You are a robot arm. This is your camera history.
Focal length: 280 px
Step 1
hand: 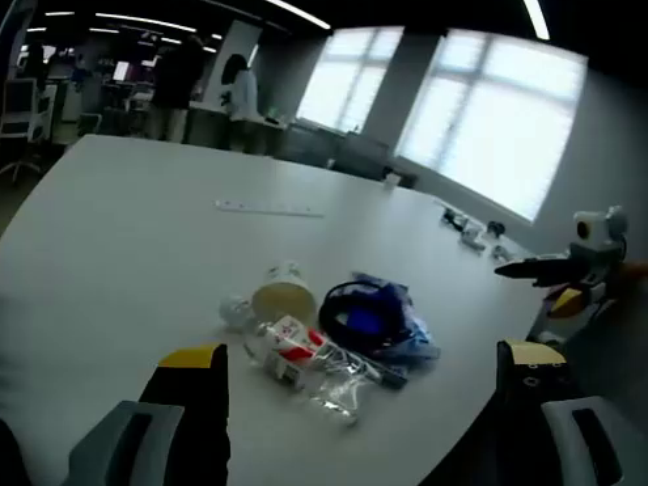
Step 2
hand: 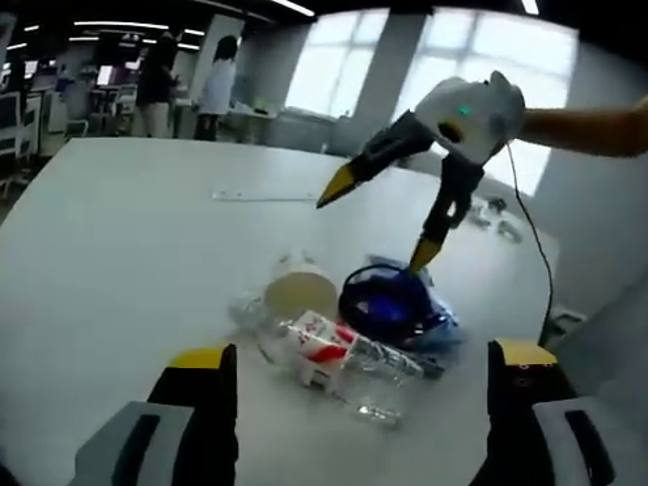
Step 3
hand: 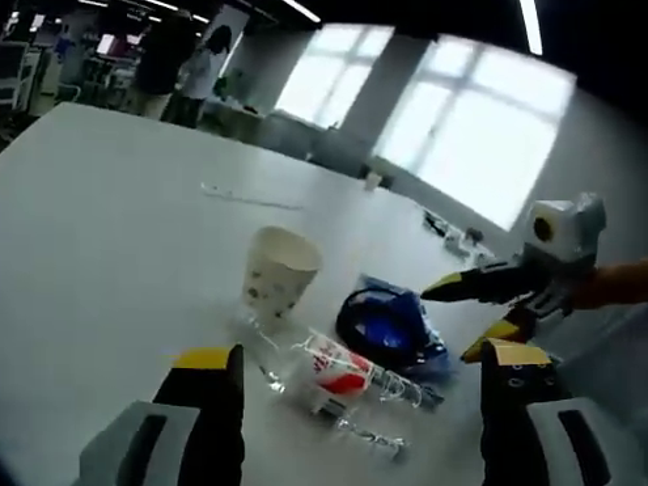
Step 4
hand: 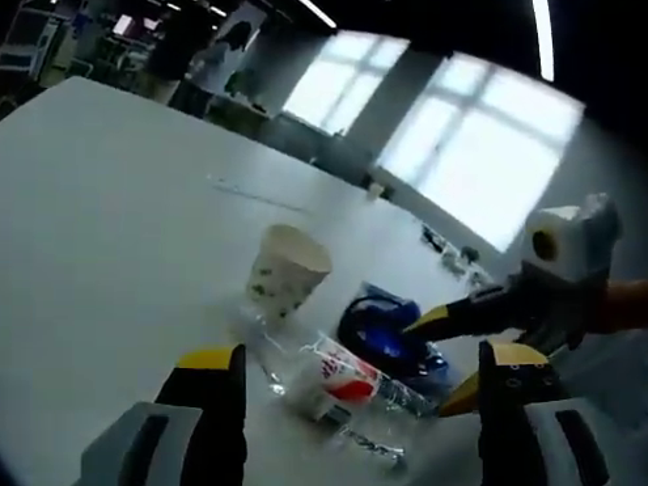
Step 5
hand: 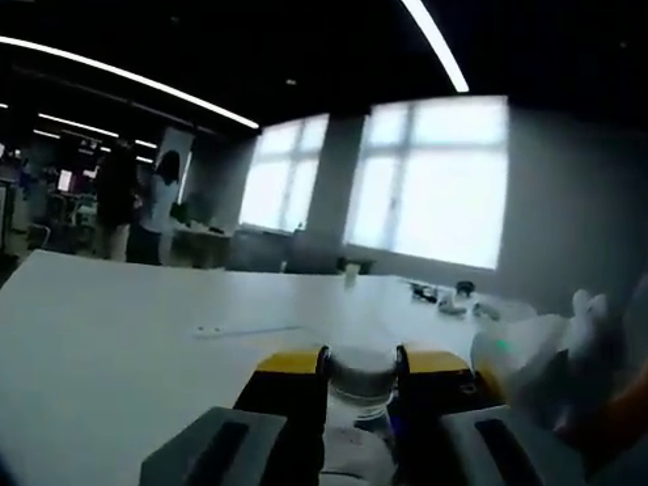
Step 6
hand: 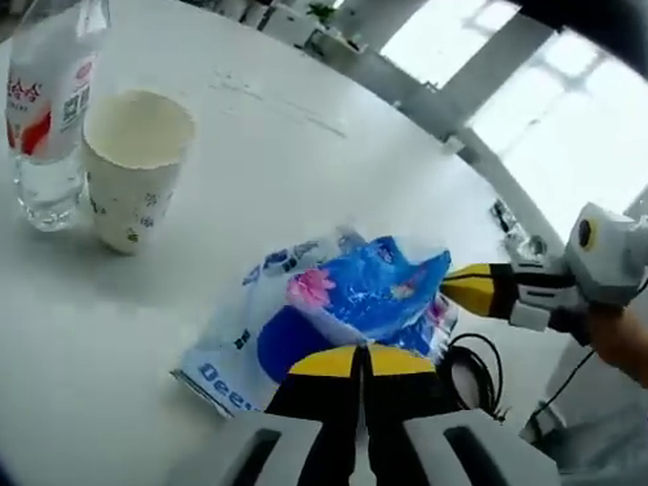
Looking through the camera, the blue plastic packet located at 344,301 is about 16.2 cm away.
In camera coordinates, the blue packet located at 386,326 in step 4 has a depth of 32.6 cm.
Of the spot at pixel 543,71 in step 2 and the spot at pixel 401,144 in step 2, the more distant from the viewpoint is the spot at pixel 543,71 in step 2.
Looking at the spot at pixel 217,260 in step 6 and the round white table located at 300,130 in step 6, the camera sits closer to the spot at pixel 217,260 in step 6.
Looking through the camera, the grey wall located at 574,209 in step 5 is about 162.7 cm away.
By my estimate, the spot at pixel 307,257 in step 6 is 23.5 cm from the camera.
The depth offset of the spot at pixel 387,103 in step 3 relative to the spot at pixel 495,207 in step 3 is 69.8 cm.
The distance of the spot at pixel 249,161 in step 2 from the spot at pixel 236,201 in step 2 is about 36.8 cm.
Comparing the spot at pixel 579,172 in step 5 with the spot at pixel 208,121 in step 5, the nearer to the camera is the spot at pixel 579,172 in step 5.
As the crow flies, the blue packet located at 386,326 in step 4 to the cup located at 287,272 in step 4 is 16.8 cm.
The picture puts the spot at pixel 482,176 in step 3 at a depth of 216.4 cm.
